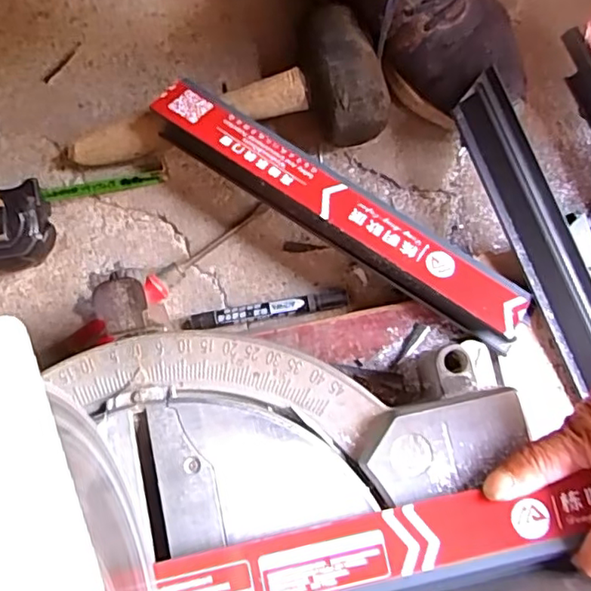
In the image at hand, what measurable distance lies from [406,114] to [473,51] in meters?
0.074

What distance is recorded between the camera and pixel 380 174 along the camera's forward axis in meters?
0.506

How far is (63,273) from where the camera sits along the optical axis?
506mm

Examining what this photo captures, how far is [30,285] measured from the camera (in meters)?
0.505

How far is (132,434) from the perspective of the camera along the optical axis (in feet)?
1.219

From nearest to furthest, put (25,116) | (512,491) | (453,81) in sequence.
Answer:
(512,491), (453,81), (25,116)

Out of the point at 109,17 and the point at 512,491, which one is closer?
the point at 512,491

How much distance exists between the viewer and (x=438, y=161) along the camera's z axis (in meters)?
0.505

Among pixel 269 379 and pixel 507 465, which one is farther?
pixel 269 379

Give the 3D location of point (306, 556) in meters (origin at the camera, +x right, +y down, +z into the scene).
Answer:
(0.007, 0.150, 0.331)

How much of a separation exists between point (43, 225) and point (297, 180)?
0.679ft

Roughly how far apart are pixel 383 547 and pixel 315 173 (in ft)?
0.896

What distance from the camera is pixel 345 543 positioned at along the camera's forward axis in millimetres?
332

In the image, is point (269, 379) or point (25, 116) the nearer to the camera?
point (269, 379)

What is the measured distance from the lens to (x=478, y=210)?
1.635 ft

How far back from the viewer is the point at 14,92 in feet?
1.785

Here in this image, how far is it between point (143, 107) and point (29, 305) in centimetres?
19.8

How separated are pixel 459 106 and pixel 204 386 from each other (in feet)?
0.941

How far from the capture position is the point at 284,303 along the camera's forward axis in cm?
47.3

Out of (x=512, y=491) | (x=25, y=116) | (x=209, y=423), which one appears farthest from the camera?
(x=25, y=116)

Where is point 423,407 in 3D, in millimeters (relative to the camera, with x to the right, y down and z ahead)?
(82, 72, 367)

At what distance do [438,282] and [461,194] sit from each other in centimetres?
11.6

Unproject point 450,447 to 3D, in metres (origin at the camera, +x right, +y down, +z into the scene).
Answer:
(0.097, 0.095, 0.359)
